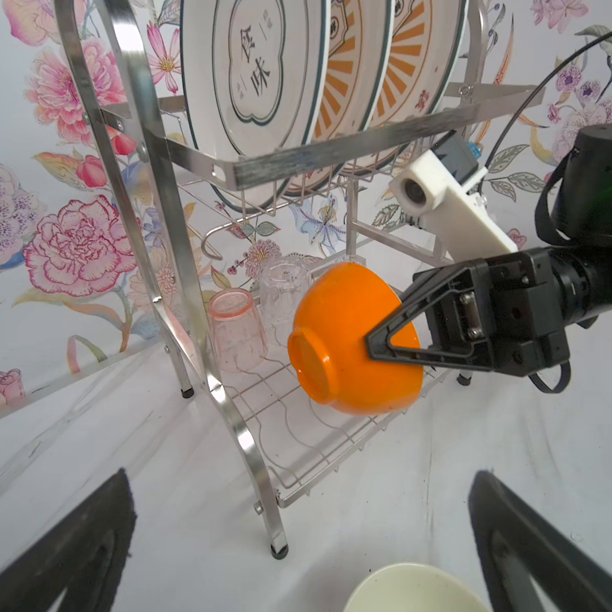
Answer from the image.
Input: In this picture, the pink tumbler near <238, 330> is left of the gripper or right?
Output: left
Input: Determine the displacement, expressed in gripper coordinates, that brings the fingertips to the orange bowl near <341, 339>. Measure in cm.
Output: 3 to the right; 4 down; 13 forward
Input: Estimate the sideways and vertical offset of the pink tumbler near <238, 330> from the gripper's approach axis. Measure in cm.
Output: 7 to the left; 13 down
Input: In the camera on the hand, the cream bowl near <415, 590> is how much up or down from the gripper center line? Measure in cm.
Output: 19 down
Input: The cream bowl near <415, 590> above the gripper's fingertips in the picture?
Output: no
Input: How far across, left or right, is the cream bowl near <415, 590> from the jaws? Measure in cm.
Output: 8 to the right
